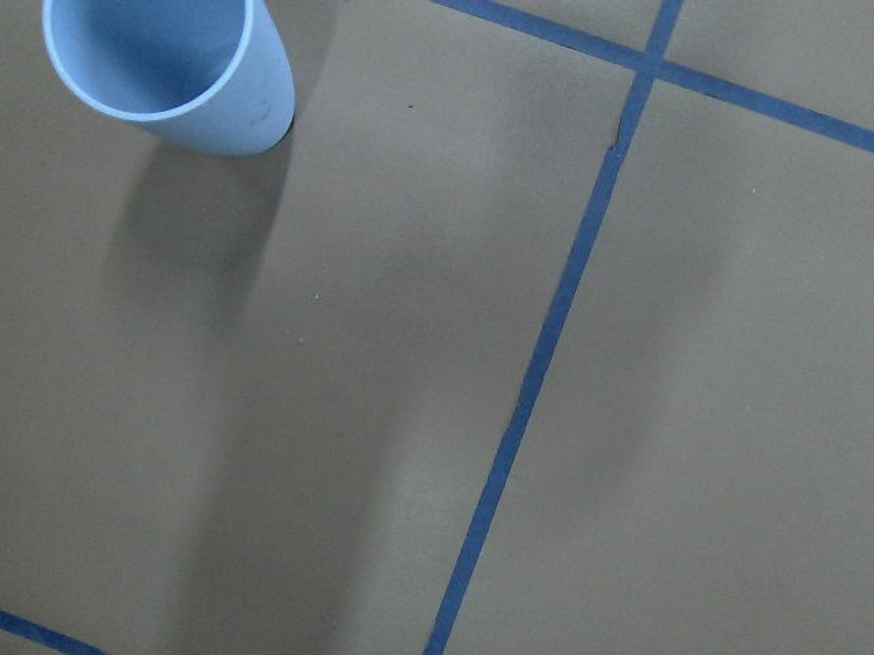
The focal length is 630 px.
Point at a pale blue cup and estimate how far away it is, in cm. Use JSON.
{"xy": [195, 71], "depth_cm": 32.4}
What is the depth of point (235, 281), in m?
0.34
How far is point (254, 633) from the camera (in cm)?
33.8
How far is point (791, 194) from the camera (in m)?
0.32
